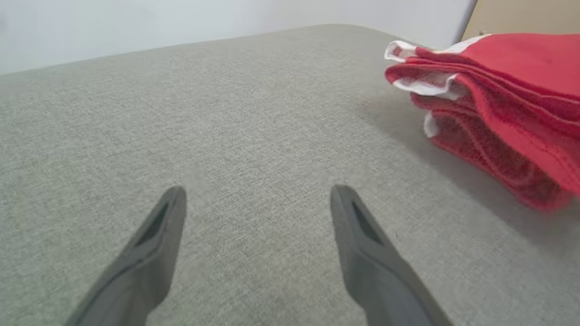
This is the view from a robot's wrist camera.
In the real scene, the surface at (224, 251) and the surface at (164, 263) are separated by 6.9 centimeters, point to point.
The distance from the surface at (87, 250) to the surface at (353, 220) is 10.5 centimeters.
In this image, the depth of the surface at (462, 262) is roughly 17.6 centimeters.
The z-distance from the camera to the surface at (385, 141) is 25.3 centimeters.
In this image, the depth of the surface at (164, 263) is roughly 8.0 centimeters.
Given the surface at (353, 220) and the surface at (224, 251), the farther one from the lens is the surface at (224, 251).
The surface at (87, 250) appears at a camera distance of 13.3 centimeters.
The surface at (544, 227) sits 21.4 centimeters from the camera.
